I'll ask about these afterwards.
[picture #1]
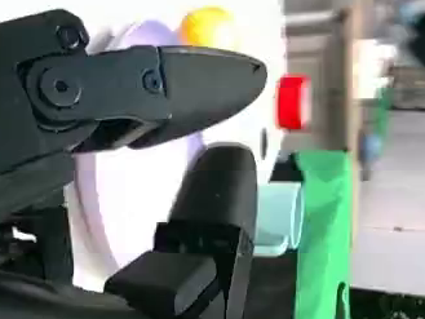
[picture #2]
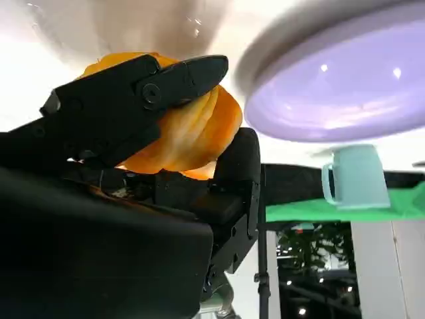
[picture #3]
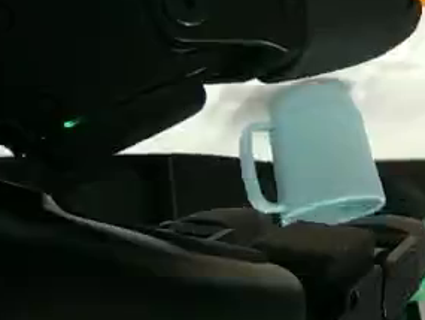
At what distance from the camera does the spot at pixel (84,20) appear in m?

0.076

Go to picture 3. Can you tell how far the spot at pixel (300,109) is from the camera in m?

0.417

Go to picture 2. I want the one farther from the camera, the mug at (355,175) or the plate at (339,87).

mug

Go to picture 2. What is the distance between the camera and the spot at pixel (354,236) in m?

2.465

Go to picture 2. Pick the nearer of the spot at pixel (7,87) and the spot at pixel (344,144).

spot at pixel (7,87)

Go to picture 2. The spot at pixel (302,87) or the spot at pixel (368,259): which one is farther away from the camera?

spot at pixel (368,259)

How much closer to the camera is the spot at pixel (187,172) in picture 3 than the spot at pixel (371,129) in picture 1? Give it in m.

1.558

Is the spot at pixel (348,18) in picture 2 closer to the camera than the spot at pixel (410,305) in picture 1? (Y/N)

Y

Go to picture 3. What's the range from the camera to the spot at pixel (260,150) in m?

0.543

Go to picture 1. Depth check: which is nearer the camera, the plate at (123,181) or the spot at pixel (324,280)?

plate at (123,181)

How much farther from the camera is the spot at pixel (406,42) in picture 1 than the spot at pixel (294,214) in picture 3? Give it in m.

2.304

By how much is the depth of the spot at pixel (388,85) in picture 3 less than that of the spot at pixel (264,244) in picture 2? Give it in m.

0.274

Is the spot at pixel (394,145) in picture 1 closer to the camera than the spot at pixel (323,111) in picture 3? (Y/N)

N

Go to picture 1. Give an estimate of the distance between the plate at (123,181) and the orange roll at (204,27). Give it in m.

0.178

